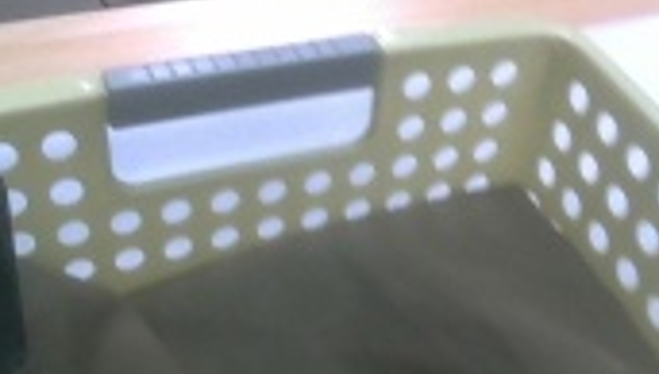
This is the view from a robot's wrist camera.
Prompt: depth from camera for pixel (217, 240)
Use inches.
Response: About 10.2 inches from the camera.

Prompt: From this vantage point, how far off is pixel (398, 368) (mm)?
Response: It's roughly 232 millimetres from the lens.

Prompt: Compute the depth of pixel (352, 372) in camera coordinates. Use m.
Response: Around 0.233 metres.

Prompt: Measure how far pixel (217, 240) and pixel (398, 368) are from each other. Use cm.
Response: Just about 6.9 centimetres.

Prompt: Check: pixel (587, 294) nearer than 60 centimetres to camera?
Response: yes

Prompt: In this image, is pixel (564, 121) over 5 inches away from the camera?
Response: yes

